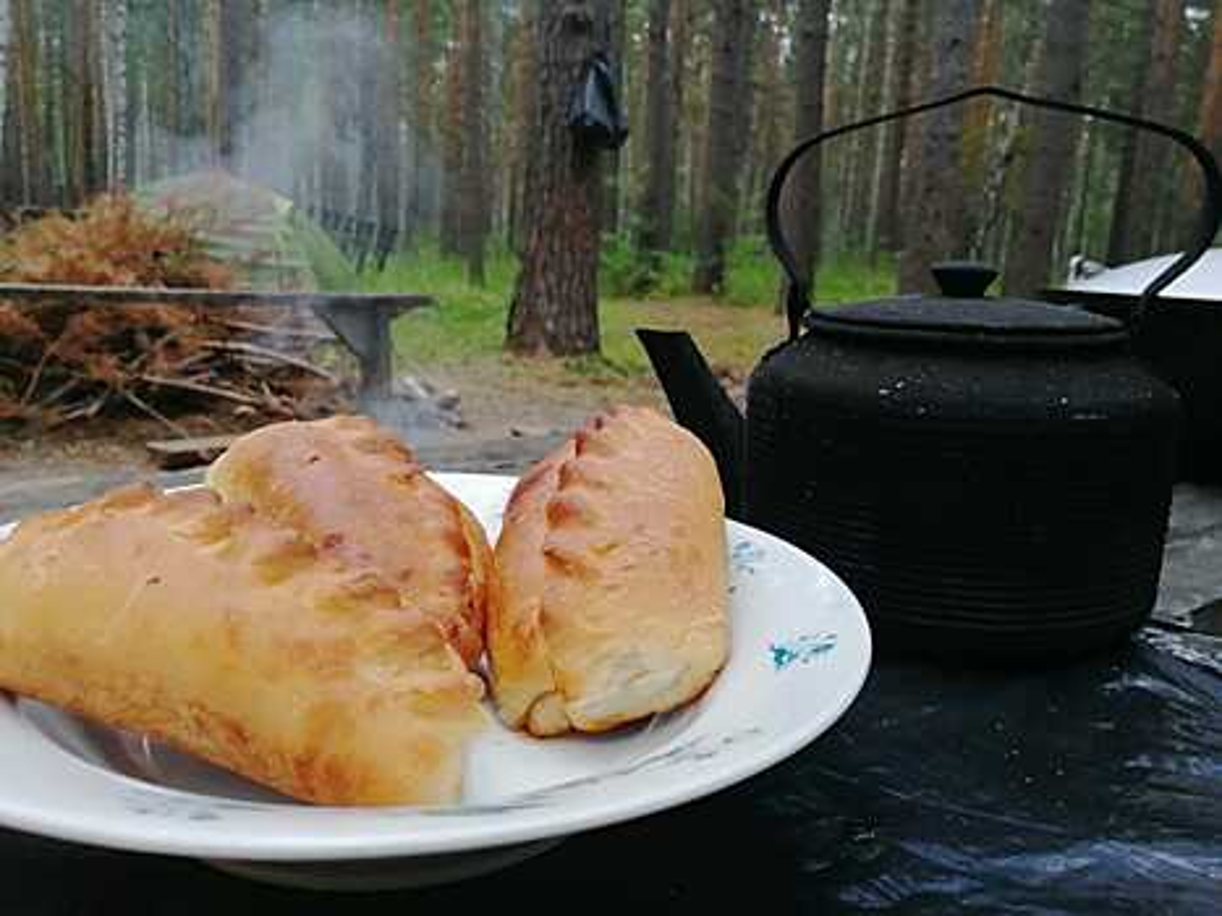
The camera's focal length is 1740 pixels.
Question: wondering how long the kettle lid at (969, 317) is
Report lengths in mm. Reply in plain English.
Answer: Taking its longest dimension, the kettle lid at (969, 317) measures about 124 mm.

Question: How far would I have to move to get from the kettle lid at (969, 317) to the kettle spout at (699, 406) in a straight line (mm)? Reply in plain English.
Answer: Measured in 3D, the distance from the kettle lid at (969, 317) to the kettle spout at (699, 406) is 128 mm.

